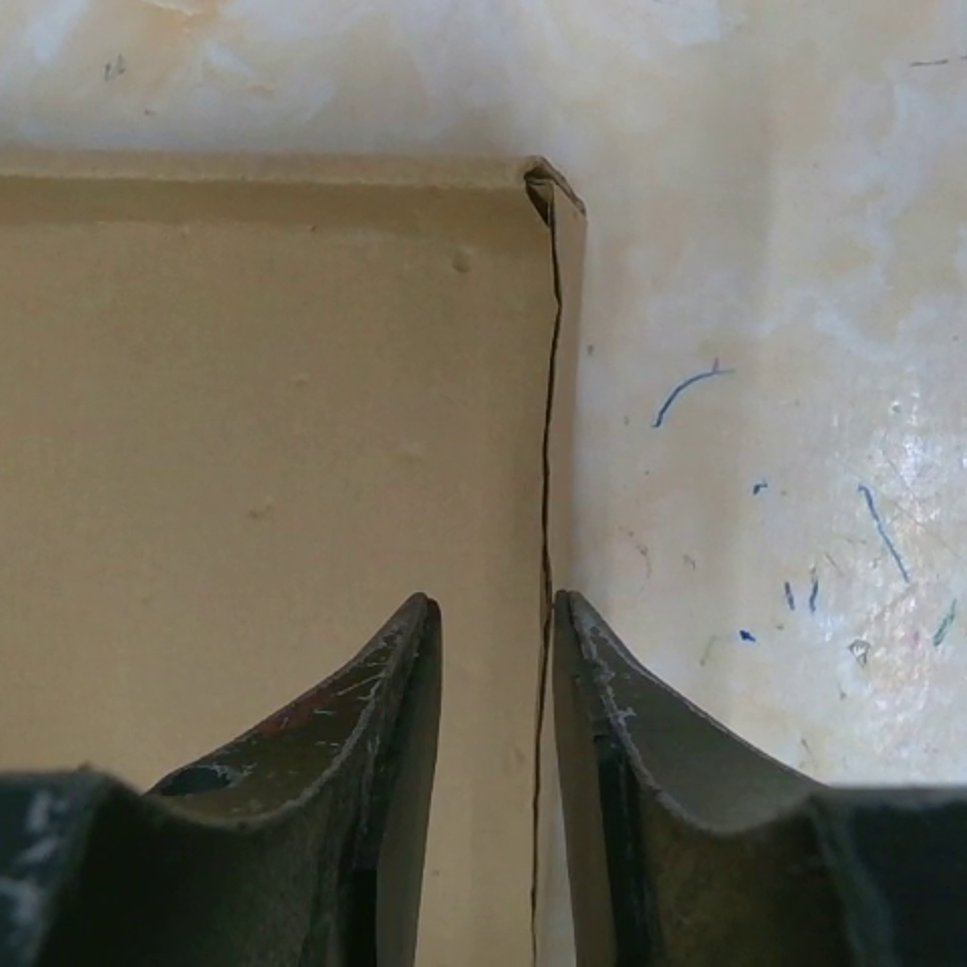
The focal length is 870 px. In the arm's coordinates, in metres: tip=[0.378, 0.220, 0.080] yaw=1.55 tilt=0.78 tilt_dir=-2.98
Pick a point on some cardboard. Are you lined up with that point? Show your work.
Cardboard: at (107, 403)
Going straight down, the gripper lands at: (544, 549)
Error right in the image ≈ -0.112 m
Error up in the image ≈ 0.034 m
Image right, in the arm's axes = (cos(yaw), sin(yaw)) = (cos(1.55), sin(1.55)) = (0.021, 1.000)
Image up, in the arm's axes = (-sin(yaw), cos(yaw)) = (-1.000, 0.021)
Move = error right × image right + error up × image up = -0.112 × (0.021, 1.000) + 0.034 × (-1.000, 0.021) = (-0.036, -0.111) m
Goal = tip + move = (0.378, 0.220) + (-0.036, -0.111) = (0.342, 0.109) m
Length of the move = √((-0.036)² + (-0.111)²) = 0.117 m
Lined up (within 0.02 m)? 0.117 ≥ 0.02, so no
